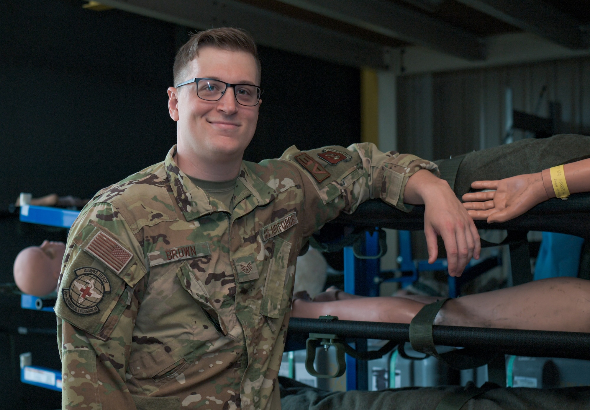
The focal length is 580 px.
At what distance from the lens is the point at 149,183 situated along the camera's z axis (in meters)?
1.42

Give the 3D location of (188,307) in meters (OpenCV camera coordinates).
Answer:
(-0.26, 0.24, 1.39)

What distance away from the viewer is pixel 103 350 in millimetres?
1250

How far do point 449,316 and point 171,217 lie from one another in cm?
80

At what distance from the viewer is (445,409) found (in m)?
1.49

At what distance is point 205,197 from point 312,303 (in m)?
0.57

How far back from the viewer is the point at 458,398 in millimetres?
1505

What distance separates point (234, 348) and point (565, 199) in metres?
0.85

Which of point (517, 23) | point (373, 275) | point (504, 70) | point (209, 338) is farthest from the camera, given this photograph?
point (504, 70)

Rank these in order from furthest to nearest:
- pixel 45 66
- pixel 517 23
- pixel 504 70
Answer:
pixel 504 70 > pixel 517 23 > pixel 45 66

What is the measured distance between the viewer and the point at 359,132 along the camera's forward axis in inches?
251

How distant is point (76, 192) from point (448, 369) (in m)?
2.58

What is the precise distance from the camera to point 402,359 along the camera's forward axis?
2525 mm

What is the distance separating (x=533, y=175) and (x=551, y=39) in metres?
4.16

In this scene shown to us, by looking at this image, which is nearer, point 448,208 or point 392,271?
point 448,208

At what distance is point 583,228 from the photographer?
55.4 inches

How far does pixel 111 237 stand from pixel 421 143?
5.49 m

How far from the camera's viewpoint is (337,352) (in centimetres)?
158

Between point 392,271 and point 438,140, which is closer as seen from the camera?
point 392,271

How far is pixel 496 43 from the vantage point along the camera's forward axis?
592 centimetres

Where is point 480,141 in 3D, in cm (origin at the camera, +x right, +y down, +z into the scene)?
(197, -67, 614)

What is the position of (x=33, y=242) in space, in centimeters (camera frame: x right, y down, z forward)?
(-165, 24, 367)

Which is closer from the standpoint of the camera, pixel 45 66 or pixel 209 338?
pixel 209 338
